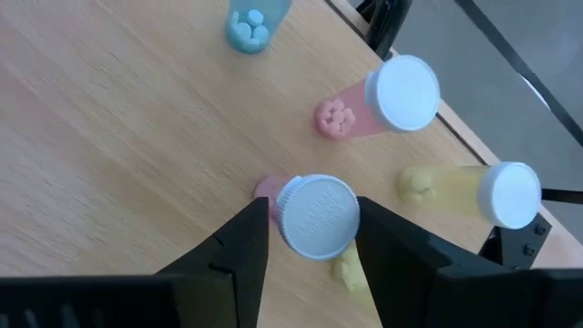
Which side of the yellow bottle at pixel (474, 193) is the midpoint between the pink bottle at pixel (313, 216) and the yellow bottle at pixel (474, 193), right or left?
Left.
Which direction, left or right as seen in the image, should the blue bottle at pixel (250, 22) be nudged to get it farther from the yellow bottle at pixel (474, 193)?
Left.
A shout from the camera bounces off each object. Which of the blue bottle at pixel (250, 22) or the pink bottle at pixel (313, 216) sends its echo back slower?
The blue bottle.
